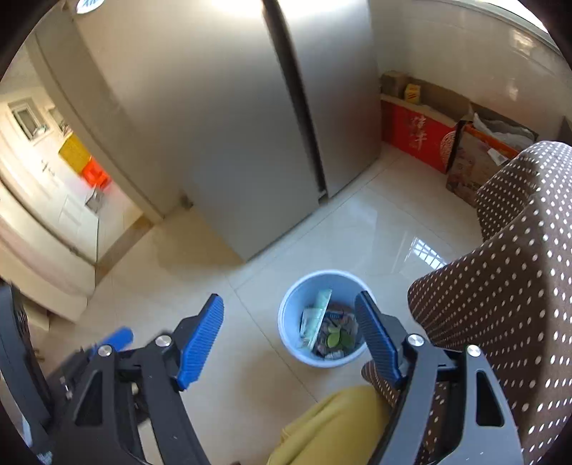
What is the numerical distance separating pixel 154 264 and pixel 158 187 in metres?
0.473

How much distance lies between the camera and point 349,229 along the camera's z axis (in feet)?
2.856

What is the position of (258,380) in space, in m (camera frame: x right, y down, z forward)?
(-0.102, 0.476, 0.623)

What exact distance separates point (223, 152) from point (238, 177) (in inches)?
4.40

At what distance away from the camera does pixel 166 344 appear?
6.4 centimetres

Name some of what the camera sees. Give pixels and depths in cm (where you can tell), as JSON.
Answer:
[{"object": "grey fridge", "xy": [222, 118], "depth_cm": 53.7}, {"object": "dotted tablecloth", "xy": [501, 268]}, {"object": "counter", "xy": [518, 250]}, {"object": "green pouch", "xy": [315, 318]}]

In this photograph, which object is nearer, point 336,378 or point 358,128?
point 336,378

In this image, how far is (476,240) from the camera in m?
0.687

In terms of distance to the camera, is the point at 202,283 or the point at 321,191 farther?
the point at 321,191

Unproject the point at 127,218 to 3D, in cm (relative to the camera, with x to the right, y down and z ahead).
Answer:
(-131.4, -16.7, 142.4)

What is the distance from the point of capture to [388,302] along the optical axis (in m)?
0.677

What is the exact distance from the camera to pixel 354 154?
101.3 centimetres

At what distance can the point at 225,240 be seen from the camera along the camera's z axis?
83.9cm

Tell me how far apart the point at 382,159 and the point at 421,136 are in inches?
10.98

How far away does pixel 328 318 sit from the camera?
64.0 cm

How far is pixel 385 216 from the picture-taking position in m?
0.865

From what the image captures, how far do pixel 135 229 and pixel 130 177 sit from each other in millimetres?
466

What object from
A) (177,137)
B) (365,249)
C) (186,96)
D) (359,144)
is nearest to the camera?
(186,96)
